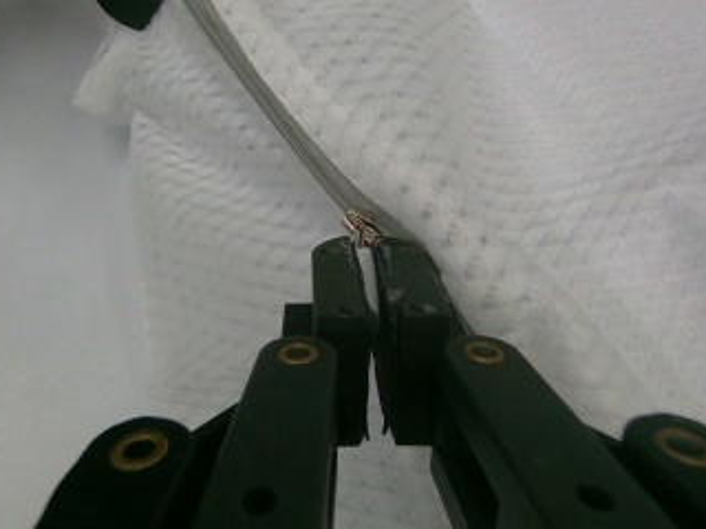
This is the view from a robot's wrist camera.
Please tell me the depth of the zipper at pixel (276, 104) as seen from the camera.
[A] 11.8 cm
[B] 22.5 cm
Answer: [A] 11.8 cm
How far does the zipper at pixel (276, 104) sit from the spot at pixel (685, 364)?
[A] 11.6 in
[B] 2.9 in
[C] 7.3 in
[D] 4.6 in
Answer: [D] 4.6 in
